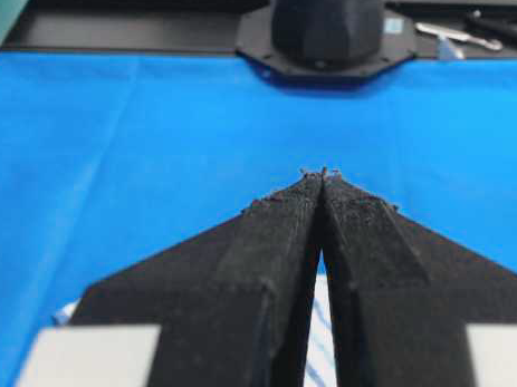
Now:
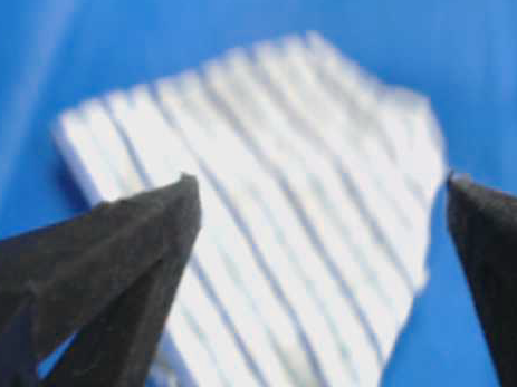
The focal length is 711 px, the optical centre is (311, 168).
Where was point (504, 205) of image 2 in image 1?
on the gripper
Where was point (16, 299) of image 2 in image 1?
on the gripper
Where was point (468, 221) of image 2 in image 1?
on the gripper
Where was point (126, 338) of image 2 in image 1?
on the gripper
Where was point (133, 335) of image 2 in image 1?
on the gripper
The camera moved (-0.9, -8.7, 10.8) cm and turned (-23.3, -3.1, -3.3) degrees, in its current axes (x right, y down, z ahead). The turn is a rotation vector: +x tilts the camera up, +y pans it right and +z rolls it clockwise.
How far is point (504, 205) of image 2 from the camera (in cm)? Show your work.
Same point in image 1: it moves with the camera, so can't triangulate
Depth ~ 13.6 cm
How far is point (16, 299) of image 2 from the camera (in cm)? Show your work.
Same point in image 1: it moves with the camera, so can't triangulate
Depth ~ 9.1 cm
